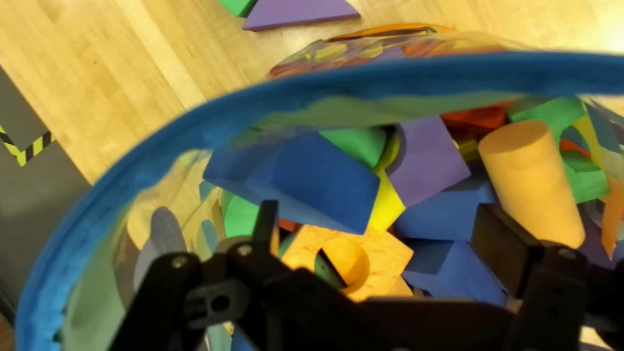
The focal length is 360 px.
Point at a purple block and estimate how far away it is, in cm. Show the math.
Pixel: (427, 168)
Edges: (388, 174), (452, 140)
Apparent size = √((452 - 388)² + (174 - 140)²) = 72 px
True size ≈ 3.6 cm
Depth = focal length × true size / apparent size = 360 × 3.6 / 72 = 18.0 cm
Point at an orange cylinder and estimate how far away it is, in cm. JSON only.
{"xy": [518, 150], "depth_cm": 19.1}
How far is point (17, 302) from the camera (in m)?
2.085
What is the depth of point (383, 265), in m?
0.245
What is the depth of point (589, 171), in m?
0.216
